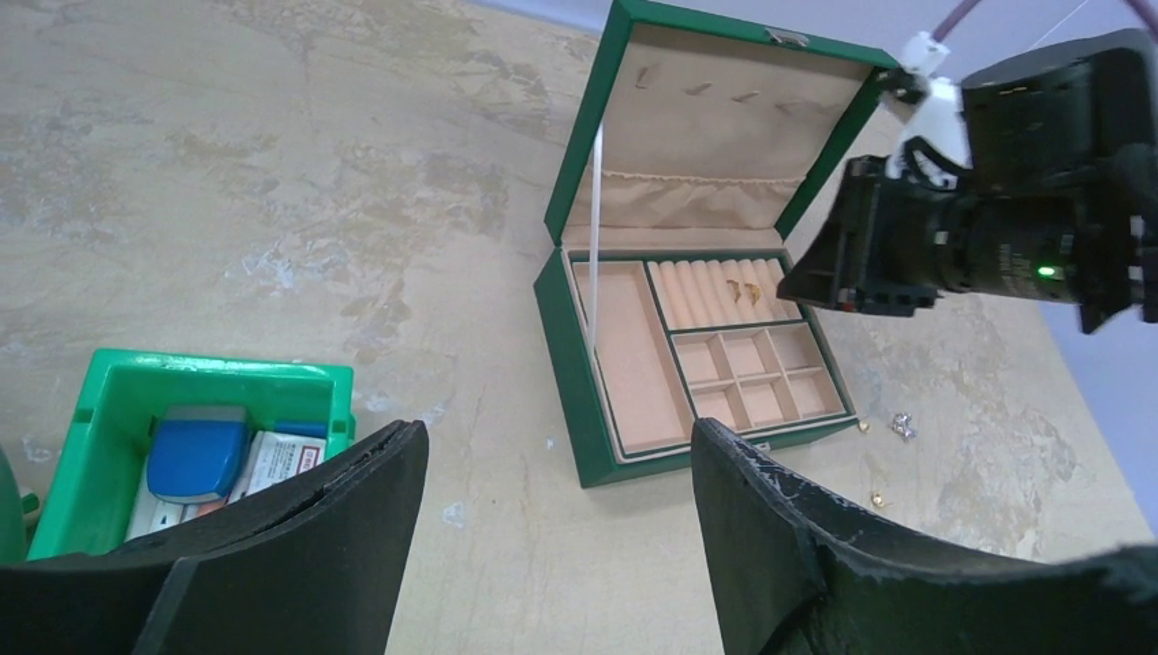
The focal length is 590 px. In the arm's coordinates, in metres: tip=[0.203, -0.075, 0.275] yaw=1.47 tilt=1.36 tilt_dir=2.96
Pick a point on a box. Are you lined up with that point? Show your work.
Box: at (729, 103)
Spot straight below the gripper: (423, 567)
Offset right in the image ≈ 0.148 m
Offset up in the image ≈ 0.291 m
Image right, in the arm's axes = (cos(yaw), sin(yaw)) = (cos(1.47), sin(1.47)) = (0.101, 0.995)
Image up, in the arm's axes = (-sin(yaw), cos(yaw)) = (-0.995, 0.101)
Move = offset right × image right + offset up × image up = 0.148 × (0.101, 0.995) + 0.291 × (-0.995, 0.101) = (-0.275, 0.177) m
Target = tip + move = (0.203, -0.075) + (-0.275, 0.177) = (-0.072, 0.102) m
Length of the move = √((-0.275)² + 0.177²) = 0.327 m
Lined up (within 0.02 m)? 0.327 ≥ 0.02, so no
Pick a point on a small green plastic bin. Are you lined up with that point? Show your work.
Small green plastic bin: at (138, 382)
Spot straight below the gripper: (423, 567)
Offset right in the image ≈ -0.161 m
Offset up in the image ≈ 0.071 m
Image right, in the arm's axes = (cos(yaw), sin(yaw)) = (cos(1.47), sin(1.47)) = (0.101, 0.995)
Image up, in the arm's axes = (-sin(yaw), cos(yaw)) = (-0.995, 0.101)
Move = offset right × image right + offset up × image up = -0.161 × (0.101, 0.995) + 0.071 × (-0.995, 0.101) = (-0.087, -0.153) m
Target = tip + move = (0.203, -0.075) + (-0.087, -0.153) = (0.116, -0.228) m
Length of the move = √((-0.087)² + (-0.153)²) = 0.176 m
Lined up (within 0.02 m)? 0.176 ≥ 0.02, so no
